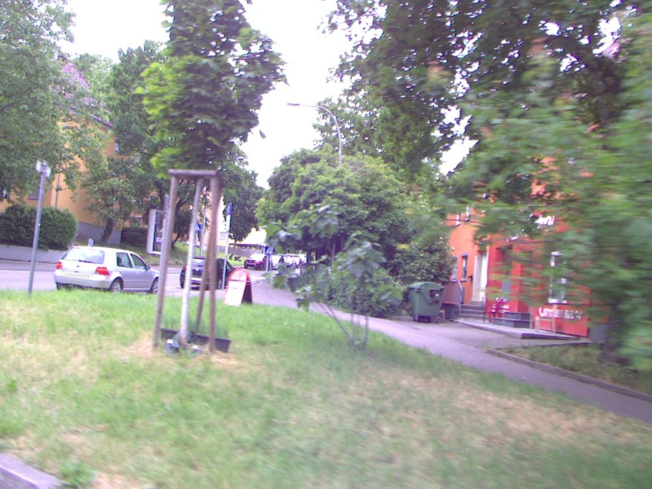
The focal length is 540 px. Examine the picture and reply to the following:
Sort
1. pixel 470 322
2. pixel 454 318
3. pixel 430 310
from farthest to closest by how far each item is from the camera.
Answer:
pixel 454 318 > pixel 470 322 > pixel 430 310

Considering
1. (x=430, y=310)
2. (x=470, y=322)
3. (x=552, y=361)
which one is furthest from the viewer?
(x=470, y=322)

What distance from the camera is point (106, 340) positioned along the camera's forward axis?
281 inches

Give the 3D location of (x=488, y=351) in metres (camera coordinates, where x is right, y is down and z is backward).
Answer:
(3.68, 2.34, -12.16)

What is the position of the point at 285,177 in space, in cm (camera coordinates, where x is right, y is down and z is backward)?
(-188, -294, -2496)

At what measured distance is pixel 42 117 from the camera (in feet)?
84.5

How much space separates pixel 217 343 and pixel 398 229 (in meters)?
14.5

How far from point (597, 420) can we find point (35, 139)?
84.2 ft

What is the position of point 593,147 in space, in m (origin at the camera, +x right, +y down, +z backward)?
(1.48, -0.51, -3.04)

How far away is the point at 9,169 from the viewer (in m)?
30.1

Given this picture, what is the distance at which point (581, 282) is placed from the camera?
122 inches

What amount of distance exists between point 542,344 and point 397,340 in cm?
324

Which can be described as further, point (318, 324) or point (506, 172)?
point (318, 324)

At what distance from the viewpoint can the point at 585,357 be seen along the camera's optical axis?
1086 centimetres

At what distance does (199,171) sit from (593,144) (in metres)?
5.16

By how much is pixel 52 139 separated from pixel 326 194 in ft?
54.7

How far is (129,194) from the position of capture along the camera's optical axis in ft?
140

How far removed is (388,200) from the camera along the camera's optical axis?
20740 millimetres

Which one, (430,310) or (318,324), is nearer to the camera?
(318,324)

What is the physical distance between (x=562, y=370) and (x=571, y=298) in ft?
25.8

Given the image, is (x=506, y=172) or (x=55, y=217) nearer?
(x=506, y=172)

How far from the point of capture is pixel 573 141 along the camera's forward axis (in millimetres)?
3019

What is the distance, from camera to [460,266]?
1041 inches
